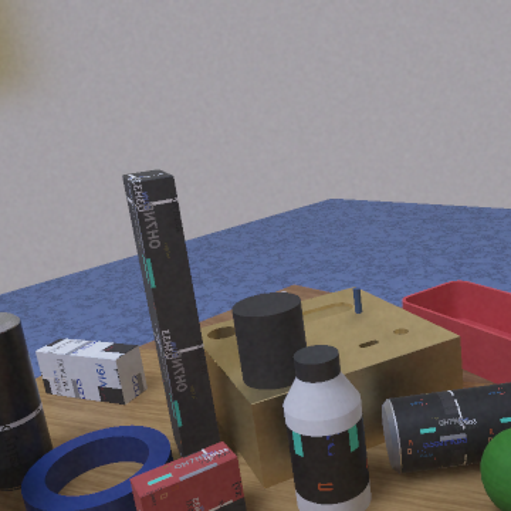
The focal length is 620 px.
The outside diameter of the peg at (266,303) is 5.2 cm.
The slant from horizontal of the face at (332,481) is 90 deg.
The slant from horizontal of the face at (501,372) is 90 deg.
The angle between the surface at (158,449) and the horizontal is 0 deg.
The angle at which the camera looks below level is 14 deg.
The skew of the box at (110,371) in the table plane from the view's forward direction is 58 deg.
